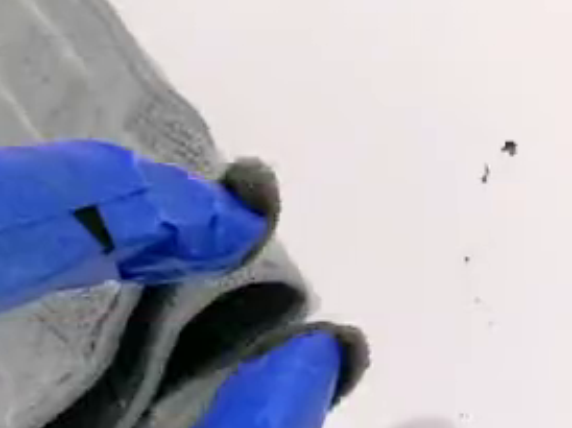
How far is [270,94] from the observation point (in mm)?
244

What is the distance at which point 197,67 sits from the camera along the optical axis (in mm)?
258

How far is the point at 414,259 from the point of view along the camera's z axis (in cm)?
21.3

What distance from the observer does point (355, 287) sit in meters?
0.219

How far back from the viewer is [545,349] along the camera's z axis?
0.632ft

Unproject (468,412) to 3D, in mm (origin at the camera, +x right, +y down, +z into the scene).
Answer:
(39, 42, 198)

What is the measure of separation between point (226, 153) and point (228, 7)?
0.134 ft

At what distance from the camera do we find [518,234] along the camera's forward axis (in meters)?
0.202

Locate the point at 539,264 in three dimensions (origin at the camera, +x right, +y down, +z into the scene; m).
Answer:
(0.054, 0.011, 0.198)

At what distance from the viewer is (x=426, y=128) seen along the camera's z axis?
0.719 feet

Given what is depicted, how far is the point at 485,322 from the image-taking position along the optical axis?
0.201 m

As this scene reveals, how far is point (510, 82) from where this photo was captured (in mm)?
211

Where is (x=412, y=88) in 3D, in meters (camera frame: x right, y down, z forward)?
(0.030, -0.030, 0.223)
